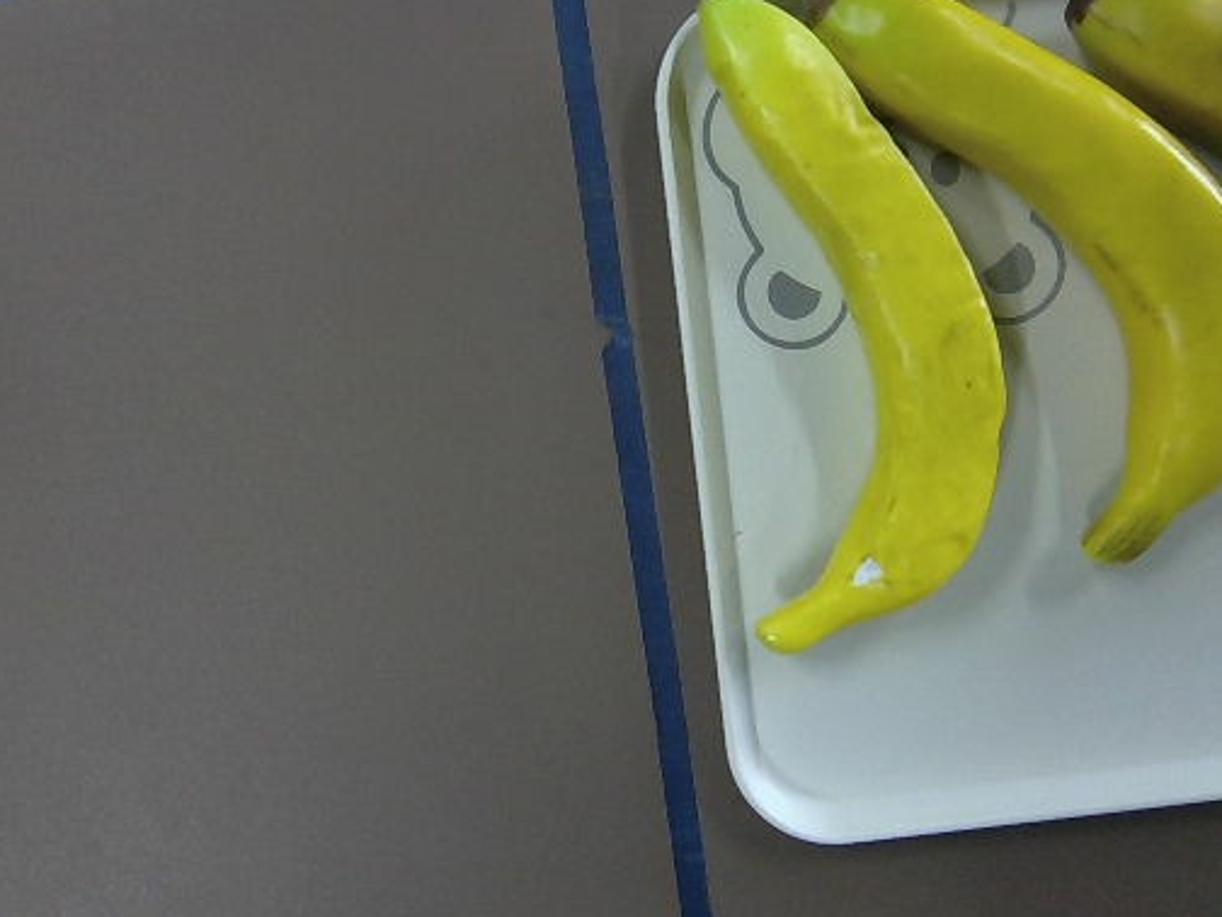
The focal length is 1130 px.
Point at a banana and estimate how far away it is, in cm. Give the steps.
Position in the image: (1131, 200)
Opposite edges: (965, 5), (1216, 487)
Span in pixels = √((1216 − 965)² + (487 − 5)²) = 543 px
Actual span ≈ 16.0 cm
Depth = focal length × actual span ÷ span in pixels = 1130 × 16.0 ÷ 543 = 33.3 cm
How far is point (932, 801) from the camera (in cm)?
36.2
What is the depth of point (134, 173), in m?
0.357
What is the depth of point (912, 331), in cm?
32.5
